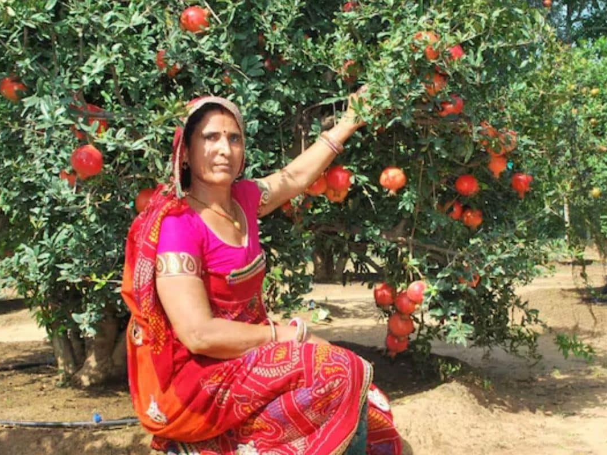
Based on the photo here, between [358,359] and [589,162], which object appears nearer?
[358,359]

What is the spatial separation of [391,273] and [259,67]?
1.42m

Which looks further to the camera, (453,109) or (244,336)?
(453,109)

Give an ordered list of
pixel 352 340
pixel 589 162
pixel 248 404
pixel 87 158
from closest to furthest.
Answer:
pixel 248 404 < pixel 87 158 < pixel 589 162 < pixel 352 340

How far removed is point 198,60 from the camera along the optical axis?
12.2 ft

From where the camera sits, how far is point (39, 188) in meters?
3.91

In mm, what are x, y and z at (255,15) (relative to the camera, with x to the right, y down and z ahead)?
(-218, -965, 3701)

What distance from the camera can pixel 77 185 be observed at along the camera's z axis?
140 inches

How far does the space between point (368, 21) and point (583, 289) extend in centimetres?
683

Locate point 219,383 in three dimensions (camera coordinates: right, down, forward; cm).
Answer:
(-27, 50, 262)

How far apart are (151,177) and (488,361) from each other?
11.1 feet

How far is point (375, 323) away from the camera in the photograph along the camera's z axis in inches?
332

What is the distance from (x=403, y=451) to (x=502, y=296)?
132 cm

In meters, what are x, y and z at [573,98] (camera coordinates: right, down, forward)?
(1.47, -0.71, 4.46)

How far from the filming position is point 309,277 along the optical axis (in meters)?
4.23

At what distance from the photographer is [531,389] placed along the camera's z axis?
5.28 meters

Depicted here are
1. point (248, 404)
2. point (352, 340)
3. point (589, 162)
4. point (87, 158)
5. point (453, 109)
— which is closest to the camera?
point (248, 404)

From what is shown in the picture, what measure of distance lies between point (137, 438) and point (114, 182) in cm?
121

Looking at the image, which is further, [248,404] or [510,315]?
[510,315]

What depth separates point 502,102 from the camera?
13.5 ft

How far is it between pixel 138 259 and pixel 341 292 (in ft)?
28.4

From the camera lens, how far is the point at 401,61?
3623mm

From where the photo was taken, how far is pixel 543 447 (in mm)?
4074
